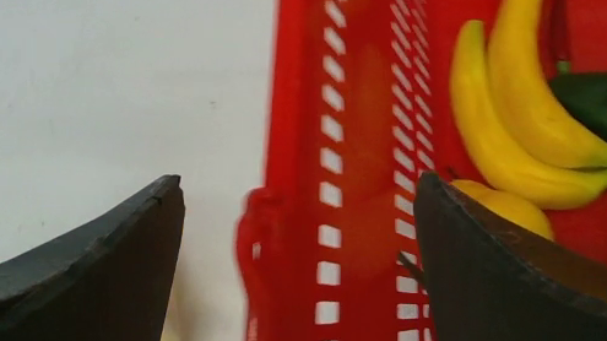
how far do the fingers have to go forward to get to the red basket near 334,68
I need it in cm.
Approximately 10 centimetres.
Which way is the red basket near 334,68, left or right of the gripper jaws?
Right.
